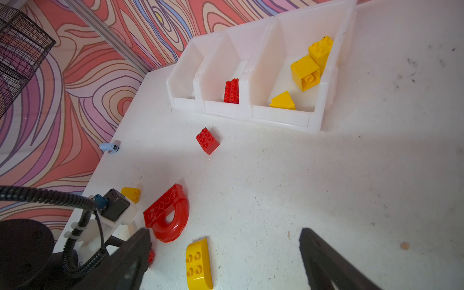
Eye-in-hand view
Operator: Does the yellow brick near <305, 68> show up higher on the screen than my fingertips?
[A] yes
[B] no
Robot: A
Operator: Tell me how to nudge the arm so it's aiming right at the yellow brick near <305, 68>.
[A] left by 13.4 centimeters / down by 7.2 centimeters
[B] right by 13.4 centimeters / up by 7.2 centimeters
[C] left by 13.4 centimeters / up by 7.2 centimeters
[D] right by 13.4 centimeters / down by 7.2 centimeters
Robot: B
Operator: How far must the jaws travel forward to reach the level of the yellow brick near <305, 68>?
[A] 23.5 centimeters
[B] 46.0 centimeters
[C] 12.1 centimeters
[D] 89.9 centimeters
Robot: A
